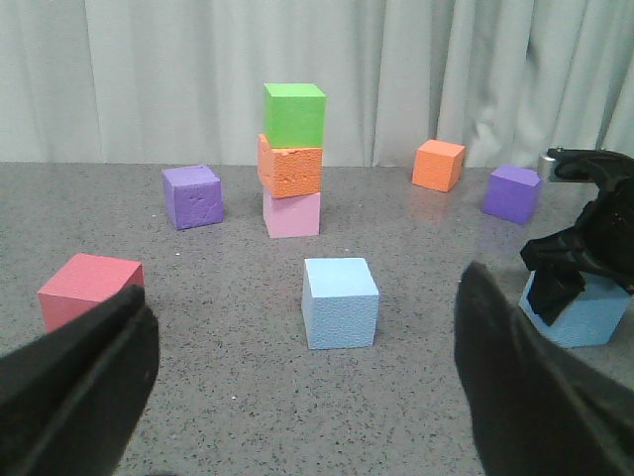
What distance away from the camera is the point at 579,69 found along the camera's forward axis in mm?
812

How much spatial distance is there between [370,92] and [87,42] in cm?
43.0

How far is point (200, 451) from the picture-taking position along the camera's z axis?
34.3cm

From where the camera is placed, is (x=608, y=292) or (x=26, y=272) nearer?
(x=608, y=292)

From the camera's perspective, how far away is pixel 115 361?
8.4cm

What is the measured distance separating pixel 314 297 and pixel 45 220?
39.8 cm

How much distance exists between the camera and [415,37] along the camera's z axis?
0.746 metres

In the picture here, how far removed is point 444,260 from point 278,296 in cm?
21.2

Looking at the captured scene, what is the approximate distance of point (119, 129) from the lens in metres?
0.766

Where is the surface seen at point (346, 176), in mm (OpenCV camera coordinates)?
(47, -66, 802)

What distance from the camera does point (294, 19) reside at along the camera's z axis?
2.398 feet

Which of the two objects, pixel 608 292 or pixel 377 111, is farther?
pixel 377 111

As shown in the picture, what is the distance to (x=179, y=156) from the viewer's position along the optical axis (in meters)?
0.800

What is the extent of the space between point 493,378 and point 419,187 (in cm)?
70.0

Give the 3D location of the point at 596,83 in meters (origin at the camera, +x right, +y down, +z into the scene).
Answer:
(0.483, -0.228, 0.848)

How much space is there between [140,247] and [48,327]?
0.178 metres

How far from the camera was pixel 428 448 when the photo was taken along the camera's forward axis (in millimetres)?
355

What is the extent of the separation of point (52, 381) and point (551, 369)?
74 mm

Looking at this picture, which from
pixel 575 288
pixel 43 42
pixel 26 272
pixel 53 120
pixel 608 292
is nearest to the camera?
pixel 575 288

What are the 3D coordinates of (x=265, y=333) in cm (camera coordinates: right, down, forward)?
(-4.8, 11.0, 45.3)

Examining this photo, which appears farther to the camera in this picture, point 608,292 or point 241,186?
point 241,186

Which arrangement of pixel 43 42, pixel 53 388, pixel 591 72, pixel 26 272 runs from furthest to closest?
pixel 591 72 > pixel 43 42 > pixel 26 272 > pixel 53 388

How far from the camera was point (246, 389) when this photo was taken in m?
0.393
